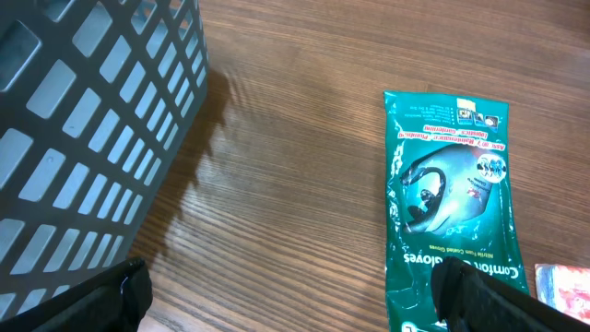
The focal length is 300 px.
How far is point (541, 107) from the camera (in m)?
0.35
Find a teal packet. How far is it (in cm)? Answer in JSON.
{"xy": [447, 190], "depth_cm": 30.1}
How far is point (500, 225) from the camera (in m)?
0.29
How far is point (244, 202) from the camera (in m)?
0.31
